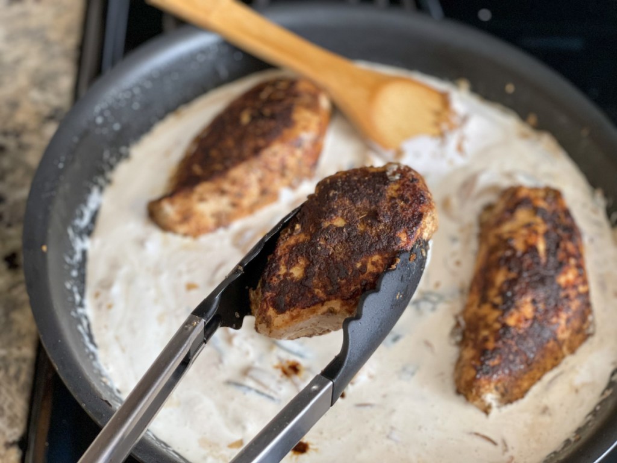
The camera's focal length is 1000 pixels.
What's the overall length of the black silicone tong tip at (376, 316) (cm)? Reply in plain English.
8.9 cm end to end.

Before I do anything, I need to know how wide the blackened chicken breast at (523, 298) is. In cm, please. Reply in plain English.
Roughly 7.2 cm.

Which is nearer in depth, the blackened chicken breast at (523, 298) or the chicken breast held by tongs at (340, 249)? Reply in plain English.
I'd say the chicken breast held by tongs.

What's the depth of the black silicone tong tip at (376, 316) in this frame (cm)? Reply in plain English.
Somewhere near 47.5 cm.

